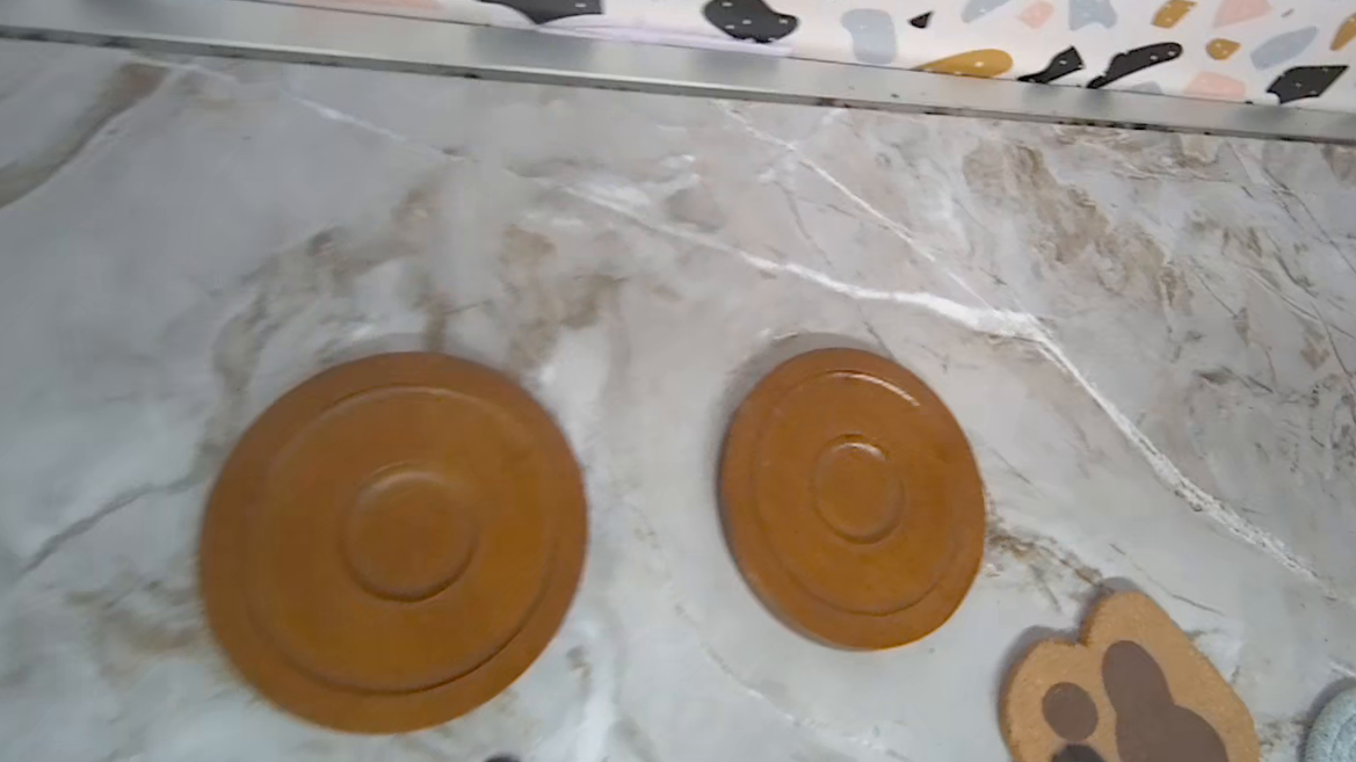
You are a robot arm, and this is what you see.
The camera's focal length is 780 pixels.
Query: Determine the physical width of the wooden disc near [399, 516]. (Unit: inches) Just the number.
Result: 4.2
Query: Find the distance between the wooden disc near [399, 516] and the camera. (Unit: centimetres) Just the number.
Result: 24.3
